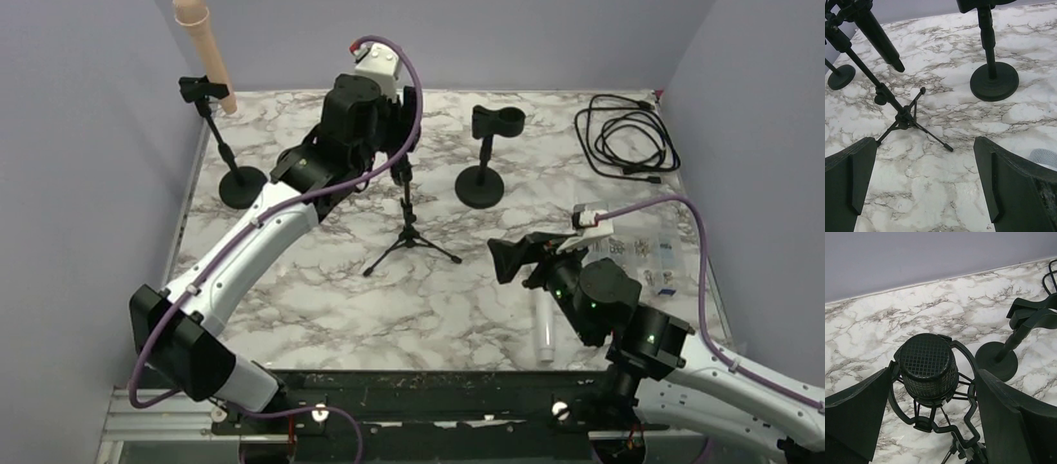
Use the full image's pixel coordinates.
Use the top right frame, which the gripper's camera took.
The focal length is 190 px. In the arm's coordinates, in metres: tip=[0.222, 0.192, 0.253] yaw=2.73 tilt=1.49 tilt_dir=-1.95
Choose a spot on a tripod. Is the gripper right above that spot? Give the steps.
Tripod: pixel (903, 118)
Where the gripper would land: (975, 200)
Error right in the image ≈ -0.118 m
Error up in the image ≈ 0.159 m
Image right, in the arm's axes = (cos(yaw), sin(yaw)) = (cos(2.73), sin(2.73)) = (-0.916, 0.400)
Image up, in the arm's axes = (-sin(yaw), cos(yaw)) = (-0.400, -0.916)
Move = error right × image right + error up × image up = -0.118 × (-0.916, 0.400) + 0.159 × (-0.400, -0.916) = (0.044, -0.193) m
Target = tip + move = (0.222, 0.192) + (0.044, -0.193) = (0.266, -0.001) m
Length of the move = √(0.044² + (-0.193)²) = 0.198 m
Lined up (within 0.02 m)? 0.198 ≥ 0.02, so no
